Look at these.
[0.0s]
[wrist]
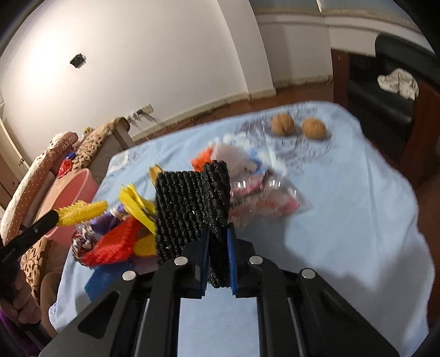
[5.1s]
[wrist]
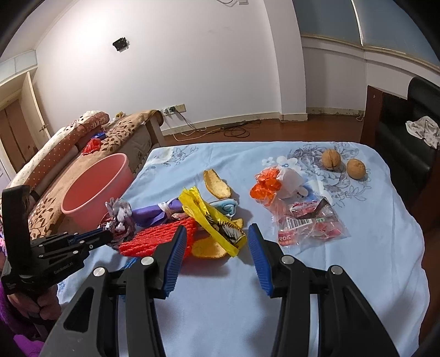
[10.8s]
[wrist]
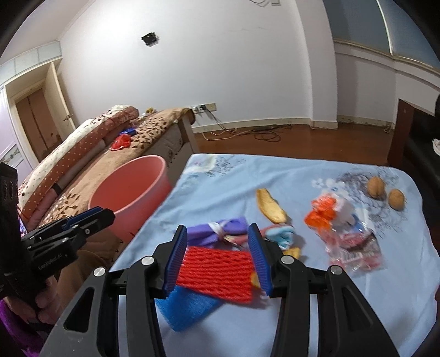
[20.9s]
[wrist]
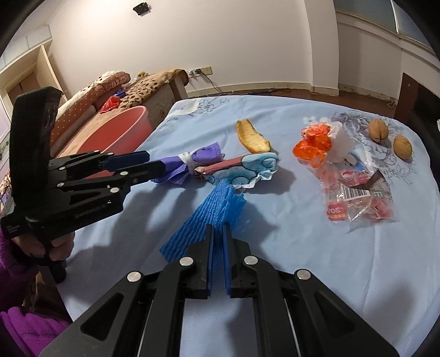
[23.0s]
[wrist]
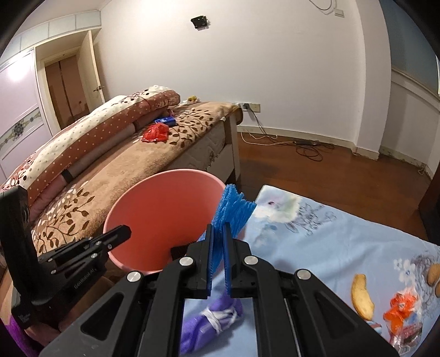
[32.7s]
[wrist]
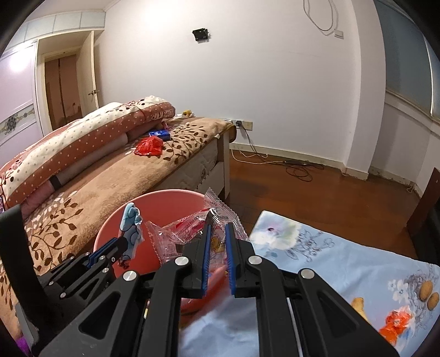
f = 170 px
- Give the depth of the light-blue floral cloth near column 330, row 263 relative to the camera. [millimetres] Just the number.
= 198
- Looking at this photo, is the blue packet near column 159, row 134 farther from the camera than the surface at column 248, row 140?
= no
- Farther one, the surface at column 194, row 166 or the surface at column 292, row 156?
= surface at column 292, row 156
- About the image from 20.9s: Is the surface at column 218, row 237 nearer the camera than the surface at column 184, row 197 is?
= yes
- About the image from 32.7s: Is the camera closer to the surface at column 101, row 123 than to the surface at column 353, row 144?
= yes
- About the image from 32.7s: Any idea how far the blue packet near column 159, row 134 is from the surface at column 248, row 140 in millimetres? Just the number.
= 1233
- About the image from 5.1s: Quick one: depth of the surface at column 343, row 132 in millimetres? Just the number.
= 1259
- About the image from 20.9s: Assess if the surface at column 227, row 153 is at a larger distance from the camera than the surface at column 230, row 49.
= no
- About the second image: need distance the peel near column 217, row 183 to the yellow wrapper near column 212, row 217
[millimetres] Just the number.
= 105
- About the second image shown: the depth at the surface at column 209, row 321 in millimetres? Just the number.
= 127
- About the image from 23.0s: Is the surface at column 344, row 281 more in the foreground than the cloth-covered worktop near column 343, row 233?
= yes
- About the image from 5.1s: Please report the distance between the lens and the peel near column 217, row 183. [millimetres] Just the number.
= 269
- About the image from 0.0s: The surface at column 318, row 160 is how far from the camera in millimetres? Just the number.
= 187
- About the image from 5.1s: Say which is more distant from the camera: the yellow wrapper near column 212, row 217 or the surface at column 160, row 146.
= surface at column 160, row 146
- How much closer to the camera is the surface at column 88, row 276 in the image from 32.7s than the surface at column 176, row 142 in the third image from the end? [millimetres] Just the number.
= 165
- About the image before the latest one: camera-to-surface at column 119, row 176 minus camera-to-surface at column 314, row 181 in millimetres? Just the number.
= -625
